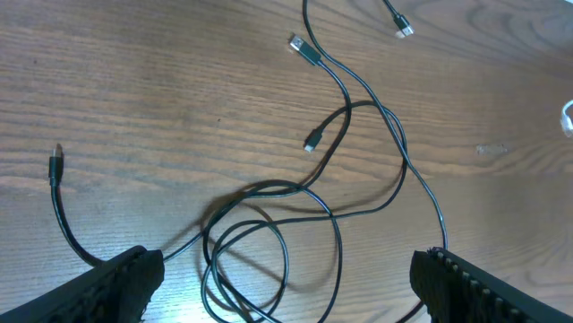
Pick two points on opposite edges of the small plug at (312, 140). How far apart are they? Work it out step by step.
Real size ≈ 3.2 cm
Edges: (306, 151), (319, 129)
Size in the image = √((319 − 306)² + (151 − 129)²) = 26 px
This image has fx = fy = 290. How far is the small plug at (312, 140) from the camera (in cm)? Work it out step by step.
Depth = focal length × real size ÷ size in the image = 290 × 3.2 ÷ 26 = 35.7 cm
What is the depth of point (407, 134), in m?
0.419
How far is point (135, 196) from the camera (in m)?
0.280
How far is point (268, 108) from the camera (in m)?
0.334
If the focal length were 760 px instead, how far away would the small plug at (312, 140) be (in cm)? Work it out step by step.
Depth = focal length × real size ÷ size in the image = 760 × 3.2 ÷ 26 = 93.5 cm
